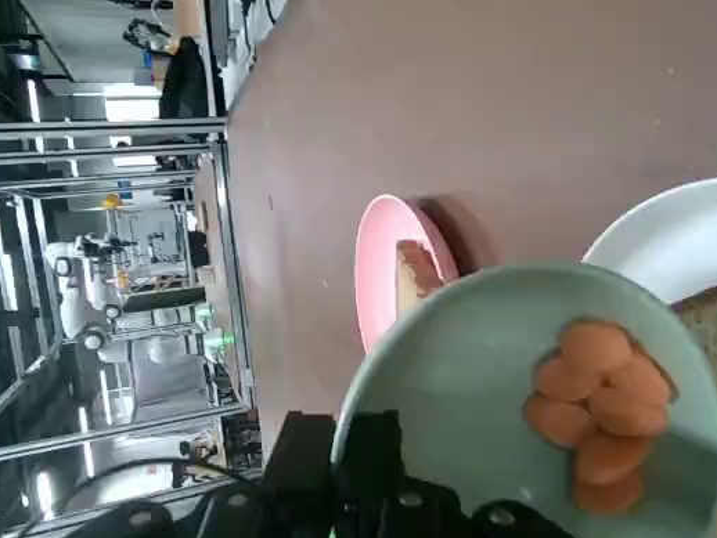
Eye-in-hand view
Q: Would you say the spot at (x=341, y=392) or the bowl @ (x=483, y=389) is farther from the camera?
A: spot at (x=341, y=392)
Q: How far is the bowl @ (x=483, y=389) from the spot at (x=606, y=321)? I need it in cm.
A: 4.3
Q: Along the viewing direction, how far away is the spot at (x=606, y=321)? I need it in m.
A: 0.157
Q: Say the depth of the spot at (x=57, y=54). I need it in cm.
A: 479.7
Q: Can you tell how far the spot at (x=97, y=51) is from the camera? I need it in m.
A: 4.915
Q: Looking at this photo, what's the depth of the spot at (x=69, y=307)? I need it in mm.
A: 3063
